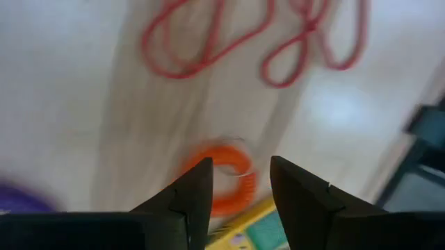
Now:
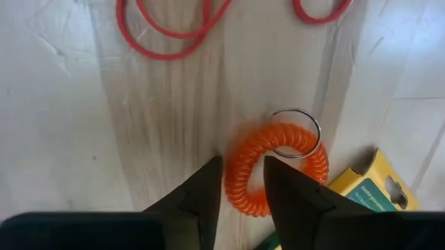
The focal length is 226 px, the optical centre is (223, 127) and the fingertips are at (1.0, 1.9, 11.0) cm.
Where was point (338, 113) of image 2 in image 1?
[272, 149]
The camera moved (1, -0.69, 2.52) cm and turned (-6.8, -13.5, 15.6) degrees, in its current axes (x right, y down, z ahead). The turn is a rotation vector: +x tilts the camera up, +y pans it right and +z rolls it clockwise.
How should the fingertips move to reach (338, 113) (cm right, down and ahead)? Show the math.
Match in image 1: (272, 149)
Lens distortion: small, but the point shifts too little to triangulate reliably
Depth by eye ≈ 9.2 cm
Right of the camera = (x − centre x) × depth / focal length = (338 − 223) × 9.2 / 226 = 4.7 cm
Down from the camera = (y − centre y) × depth / focal length = (113 − 127) × 9.2 / 226 = -0.6 cm
From the fingertips = (right, down, depth) − fingertips = (4.7, -0.6, 9.2) − (1.0, 1.9, 11.0) = (3.7, -2.5, -1.8) cm
Would closing now pinch that exact spot? no
